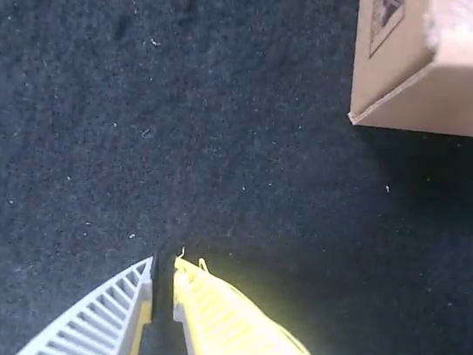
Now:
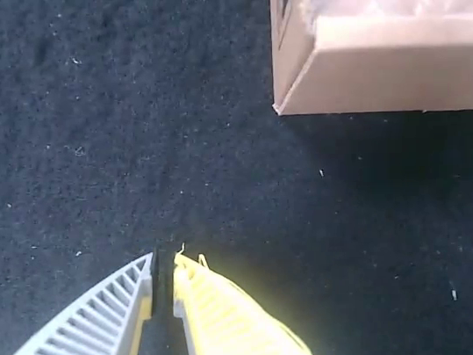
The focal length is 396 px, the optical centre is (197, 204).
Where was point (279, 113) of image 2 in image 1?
[354, 123]
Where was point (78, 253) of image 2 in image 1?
[132, 236]
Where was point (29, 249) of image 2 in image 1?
[83, 224]
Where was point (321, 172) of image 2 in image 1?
[387, 188]
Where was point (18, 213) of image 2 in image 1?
[77, 187]
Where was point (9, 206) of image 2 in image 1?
[68, 178]
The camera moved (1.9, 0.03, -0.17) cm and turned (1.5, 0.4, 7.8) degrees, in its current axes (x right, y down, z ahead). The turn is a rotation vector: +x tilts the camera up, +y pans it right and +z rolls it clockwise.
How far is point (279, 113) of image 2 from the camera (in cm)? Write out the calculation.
Same point in image 1: (354, 123)
Lens distortion: small
Corrected for the turn = (354, 123) rotated by (-1.5, -0.4, -7.8) degrees = (338, 114)
Parallax in x = 338 - 279 = 59 px
Pixels from centre = 338 - 197 = 141 px
Depth = (focal length * move right - pixels from centre * move ahead) / parallax = (396 * 1.9 - 141 * (-0.17)) / 59 = (752.4 - (-23.97)) / 59 = 776.37 / 59 = 13.2 cm
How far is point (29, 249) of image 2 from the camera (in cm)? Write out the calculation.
Same point in image 1: (83, 224)
Lens distortion: small
Corrected for the turn = (83, 224) rotated by (-1.5, -0.4, -7.8) degrees = (84, 250)
Parallax in x = 84 - 29 = 55 px
Pixels from centre = 84 - 197 = -113 px
Depth = (focal length * move right - pixels from centre * move ahead) / parallax = (396 * 1.9 - (-113) * (-0.17)) / 55 = (752.4 - 19.21) / 55 = 733.19 / 55 = 13.3 cm
